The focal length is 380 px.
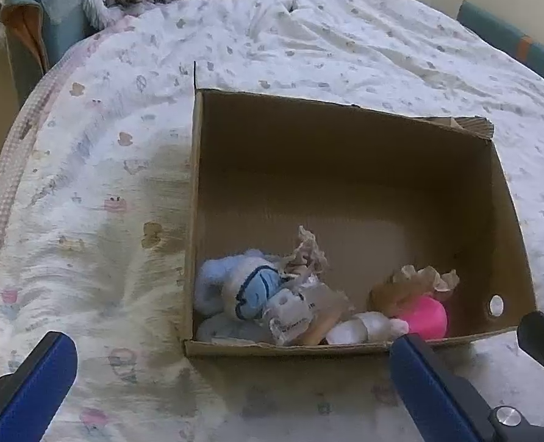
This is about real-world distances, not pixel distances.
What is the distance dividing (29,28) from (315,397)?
56.2 centimetres

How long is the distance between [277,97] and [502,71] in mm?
1095

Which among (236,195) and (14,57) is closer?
(236,195)

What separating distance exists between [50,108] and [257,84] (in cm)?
37.0

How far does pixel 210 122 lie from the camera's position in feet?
0.97

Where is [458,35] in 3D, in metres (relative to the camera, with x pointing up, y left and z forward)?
(0.643, -0.670, 1.089)

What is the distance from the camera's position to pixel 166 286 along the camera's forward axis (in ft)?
1.02

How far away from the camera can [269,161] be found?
0.35 meters

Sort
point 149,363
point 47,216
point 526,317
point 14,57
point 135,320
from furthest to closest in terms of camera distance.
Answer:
1. point 14,57
2. point 47,216
3. point 135,320
4. point 149,363
5. point 526,317

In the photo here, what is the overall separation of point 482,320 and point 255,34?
0.85 metres

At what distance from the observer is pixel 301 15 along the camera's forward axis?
3.102 ft

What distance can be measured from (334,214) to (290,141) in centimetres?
8.8

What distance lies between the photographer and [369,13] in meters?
1.17

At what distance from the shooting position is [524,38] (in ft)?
3.43

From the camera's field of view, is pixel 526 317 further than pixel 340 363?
No

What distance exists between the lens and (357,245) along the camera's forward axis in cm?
35.5

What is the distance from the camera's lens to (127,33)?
0.56 m

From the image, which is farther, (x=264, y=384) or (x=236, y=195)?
(x=236, y=195)

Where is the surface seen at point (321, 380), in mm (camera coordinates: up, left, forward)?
(-124, -41, 275)

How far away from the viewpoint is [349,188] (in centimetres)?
38.3

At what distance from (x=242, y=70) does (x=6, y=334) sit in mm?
610

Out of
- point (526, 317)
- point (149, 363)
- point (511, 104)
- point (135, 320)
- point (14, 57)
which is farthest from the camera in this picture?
point (511, 104)

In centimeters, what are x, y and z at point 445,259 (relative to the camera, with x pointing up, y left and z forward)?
(-4.0, -18.7, 37.2)
